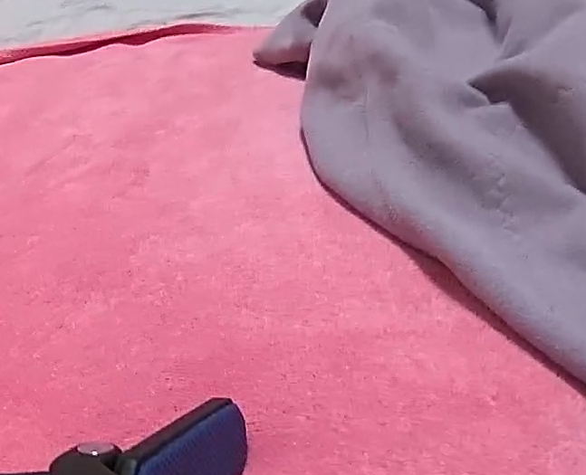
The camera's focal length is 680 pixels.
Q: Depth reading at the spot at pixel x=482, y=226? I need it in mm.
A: 227 mm
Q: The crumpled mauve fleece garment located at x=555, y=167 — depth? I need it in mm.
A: 243 mm
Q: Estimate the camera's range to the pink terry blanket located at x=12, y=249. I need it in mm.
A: 234 mm
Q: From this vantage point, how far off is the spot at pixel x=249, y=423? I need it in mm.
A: 158 mm
